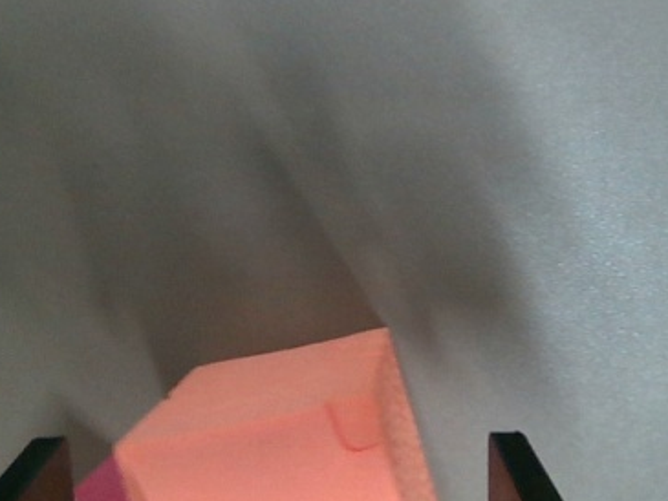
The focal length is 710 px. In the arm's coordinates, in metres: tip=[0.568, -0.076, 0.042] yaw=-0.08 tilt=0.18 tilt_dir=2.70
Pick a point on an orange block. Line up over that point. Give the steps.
Orange block: at (277, 474)
Going straight down, the gripper lands at: (281, 446)
Error right in the image ≈ 0.002 m
Error up in the image ≈ -0.001 m
Image right, in the arm's axes = (cos(yaw), sin(yaw)) = (cos(-0.08), sin(-0.08)) = (0.997, -0.080)
Image up, in the arm's axes = (-sin(yaw), cos(yaw)) = (0.080, 0.997)
Move = error right · image right + error up · image up = 0.002 · (0.997, -0.080) + (-0.001) · (0.080, 0.997) = (0.002, -0.001) m
Target = tip + move = (0.568, -0.076) + (0.002, -0.001) = (0.570, -0.077) m
Length of the move = √(0.002² + (-0.001)²) = 0.002 m
Lined up before the move (within 0.02 m)? 0.002 < 0.02, so yes
